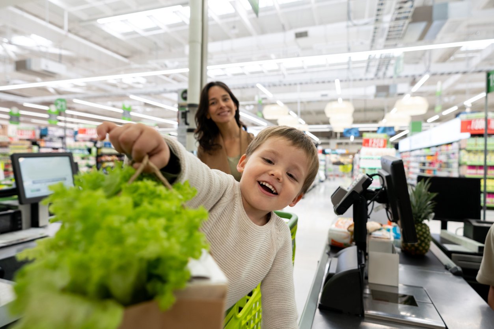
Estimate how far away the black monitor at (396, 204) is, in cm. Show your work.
Opposite edges: (388, 155), (406, 243)
Physical size ~ 39.6 cm
Size in pixels = sqrt((406 - 388)**2 + (243 - 155)**2) = 90 px
Focal length ~ 290 px
Depth = focal length * physical size / size in pixels = 290 * 39.6 / 90 = 127.6 cm
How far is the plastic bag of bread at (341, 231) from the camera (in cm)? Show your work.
Opposite edges: (340, 217), (340, 248)
Physical size ~ 20.9 cm
Size in pixels = 248 - 217 = 31 px
Depth = focal length * physical size / size in pixels = 290 * 20.9 / 31 = 195.5 cm
